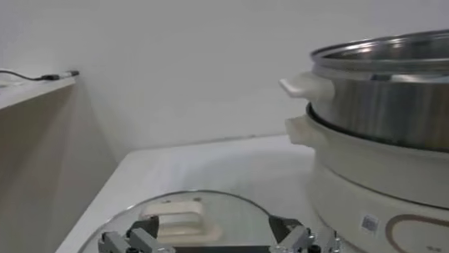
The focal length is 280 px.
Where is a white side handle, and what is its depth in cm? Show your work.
Position in the image: (308, 87)
Edge pixels: (282, 86), (334, 86)
Span in the image = 334 − 282 = 52 px
True span ≈ 5.7 cm
Depth = focal length × true span ÷ span in the image = 280 × 5.7 ÷ 52 = 30.7 cm
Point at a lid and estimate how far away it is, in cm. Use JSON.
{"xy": [206, 218], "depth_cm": 35.5}
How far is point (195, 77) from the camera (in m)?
0.657
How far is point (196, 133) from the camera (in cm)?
71.4
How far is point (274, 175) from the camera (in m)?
0.517
